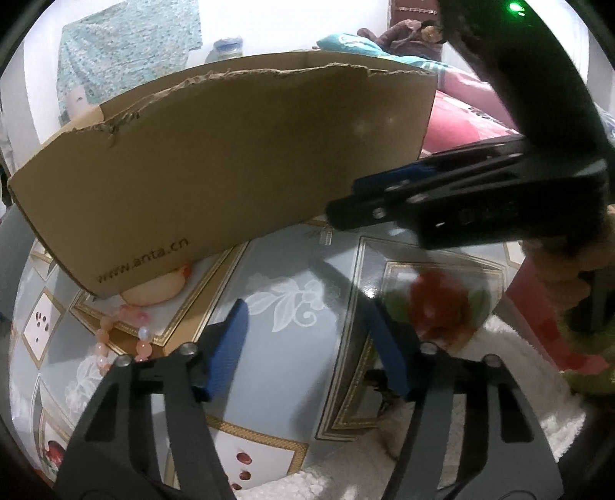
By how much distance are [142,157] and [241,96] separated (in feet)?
0.18

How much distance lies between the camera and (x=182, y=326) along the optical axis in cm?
11.5

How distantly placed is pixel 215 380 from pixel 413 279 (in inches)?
4.93

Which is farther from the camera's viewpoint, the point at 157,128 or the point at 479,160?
the point at 479,160

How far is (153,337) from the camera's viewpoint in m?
0.11

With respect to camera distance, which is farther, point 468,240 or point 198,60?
point 198,60

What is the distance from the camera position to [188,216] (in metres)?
0.12

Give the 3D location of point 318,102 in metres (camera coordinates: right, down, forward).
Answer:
(0.005, -0.076, 0.109)

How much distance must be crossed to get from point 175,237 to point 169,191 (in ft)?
0.10

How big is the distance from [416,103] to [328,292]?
0.492 feet

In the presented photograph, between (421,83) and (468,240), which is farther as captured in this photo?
(421,83)

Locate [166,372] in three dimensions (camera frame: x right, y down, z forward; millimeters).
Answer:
(-48, 42, 60)

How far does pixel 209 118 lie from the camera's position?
8.9cm

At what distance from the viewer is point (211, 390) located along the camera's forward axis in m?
0.06

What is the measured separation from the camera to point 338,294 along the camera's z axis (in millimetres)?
133

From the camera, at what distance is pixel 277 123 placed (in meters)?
0.11

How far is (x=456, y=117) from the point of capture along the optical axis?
11.76 inches

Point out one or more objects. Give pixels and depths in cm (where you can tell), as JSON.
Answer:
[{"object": "table", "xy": [292, 269], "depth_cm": 14.4}, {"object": "pink bead bracelet", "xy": [119, 339]}, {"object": "brown cardboard box", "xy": [231, 162], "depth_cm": 11.1}]
